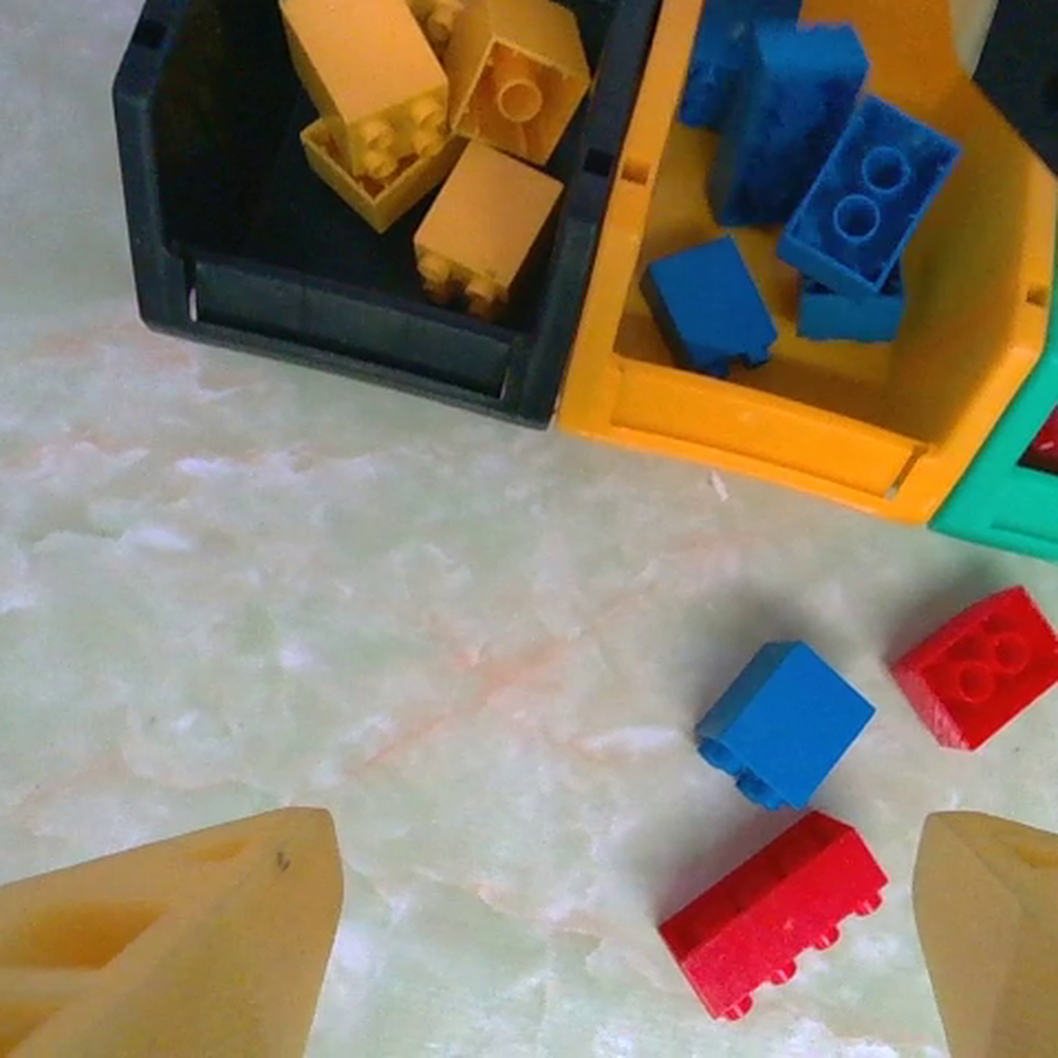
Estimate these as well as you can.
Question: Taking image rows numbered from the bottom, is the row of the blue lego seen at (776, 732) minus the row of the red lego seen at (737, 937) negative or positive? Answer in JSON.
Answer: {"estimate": "positive"}

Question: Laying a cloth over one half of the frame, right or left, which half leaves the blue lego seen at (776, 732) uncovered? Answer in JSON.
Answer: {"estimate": "left"}

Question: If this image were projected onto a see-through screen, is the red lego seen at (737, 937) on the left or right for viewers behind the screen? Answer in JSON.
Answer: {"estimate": "left"}

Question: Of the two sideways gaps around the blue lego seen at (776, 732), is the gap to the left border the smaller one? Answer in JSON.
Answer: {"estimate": "no"}

